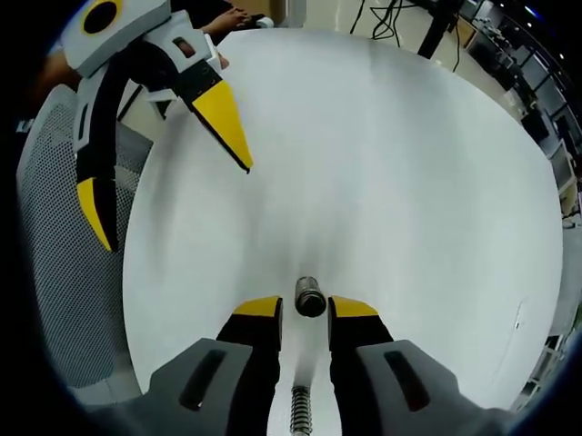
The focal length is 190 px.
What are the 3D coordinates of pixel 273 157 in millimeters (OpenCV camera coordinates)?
(-21, -51, 161)

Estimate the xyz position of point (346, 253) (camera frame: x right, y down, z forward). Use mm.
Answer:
(37, 29, 142)

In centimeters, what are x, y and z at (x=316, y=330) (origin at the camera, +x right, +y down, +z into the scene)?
(1.4, 8.8, 12.9)

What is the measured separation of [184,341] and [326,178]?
0.641ft

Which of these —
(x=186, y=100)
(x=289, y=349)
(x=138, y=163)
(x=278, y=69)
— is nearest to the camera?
(x=186, y=100)

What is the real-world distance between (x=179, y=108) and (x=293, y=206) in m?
0.20

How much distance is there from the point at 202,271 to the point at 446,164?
0.27 metres

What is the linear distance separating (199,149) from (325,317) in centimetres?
18.9

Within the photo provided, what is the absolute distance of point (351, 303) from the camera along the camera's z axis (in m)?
0.09

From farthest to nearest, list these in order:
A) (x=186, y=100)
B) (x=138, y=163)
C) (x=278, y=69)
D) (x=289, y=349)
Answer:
(x=278, y=69) → (x=138, y=163) → (x=289, y=349) → (x=186, y=100)

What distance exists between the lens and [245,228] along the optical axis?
0.483ft

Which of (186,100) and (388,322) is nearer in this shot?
(186,100)

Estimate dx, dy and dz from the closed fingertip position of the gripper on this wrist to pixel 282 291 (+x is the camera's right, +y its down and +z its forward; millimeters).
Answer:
(-16, -5, 11)

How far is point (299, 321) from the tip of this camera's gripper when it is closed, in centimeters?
1.9

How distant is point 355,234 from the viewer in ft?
0.48

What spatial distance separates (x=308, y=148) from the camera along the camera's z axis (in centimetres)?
16.3

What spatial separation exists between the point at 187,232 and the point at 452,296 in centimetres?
25.5

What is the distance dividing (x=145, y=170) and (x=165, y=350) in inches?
7.60

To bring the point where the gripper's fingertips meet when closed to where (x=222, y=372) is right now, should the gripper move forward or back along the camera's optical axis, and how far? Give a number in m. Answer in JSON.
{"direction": "back", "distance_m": 0.082}

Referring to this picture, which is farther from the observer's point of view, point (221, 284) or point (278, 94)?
point (278, 94)

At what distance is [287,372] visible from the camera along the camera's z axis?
0.392 feet

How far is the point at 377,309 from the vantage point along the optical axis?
0.13 m

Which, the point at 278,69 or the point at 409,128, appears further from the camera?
the point at 278,69

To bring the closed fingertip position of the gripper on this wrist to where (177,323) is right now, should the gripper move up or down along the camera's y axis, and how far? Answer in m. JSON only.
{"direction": "down", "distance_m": 0.035}

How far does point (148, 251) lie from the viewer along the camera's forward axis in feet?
0.47

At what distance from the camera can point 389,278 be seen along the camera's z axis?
138mm

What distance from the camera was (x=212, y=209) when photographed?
151 mm
